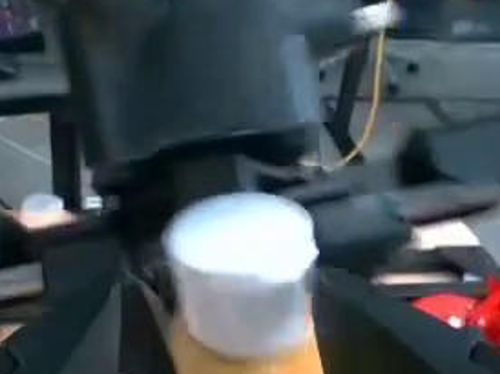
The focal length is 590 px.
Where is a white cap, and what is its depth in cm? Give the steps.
Position in the image: (238, 239)
Opposite edges: (240, 194), (240, 356)
Apparent size = 356 − 194 = 162 px
Actual size ≈ 3.4 cm
Depth = focal length × actual size ÷ apparent size = 590 × 3.4 ÷ 162 = 12.4 cm
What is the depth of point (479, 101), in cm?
312.0
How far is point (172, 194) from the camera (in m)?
0.156
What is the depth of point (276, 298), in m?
0.113
